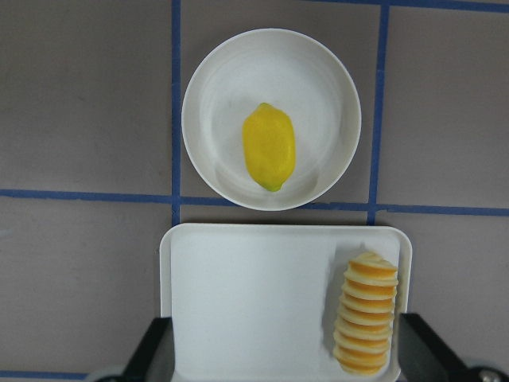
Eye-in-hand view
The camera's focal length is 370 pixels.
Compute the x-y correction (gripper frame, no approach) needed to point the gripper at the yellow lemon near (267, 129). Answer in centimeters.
left: 0.1 centimeters, then up: 9.6 centimeters
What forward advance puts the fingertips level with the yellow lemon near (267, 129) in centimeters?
23.2 centimeters
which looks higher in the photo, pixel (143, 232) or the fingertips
pixel (143, 232)
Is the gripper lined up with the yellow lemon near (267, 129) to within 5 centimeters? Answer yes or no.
no
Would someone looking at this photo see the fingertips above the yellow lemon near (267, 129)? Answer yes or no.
no
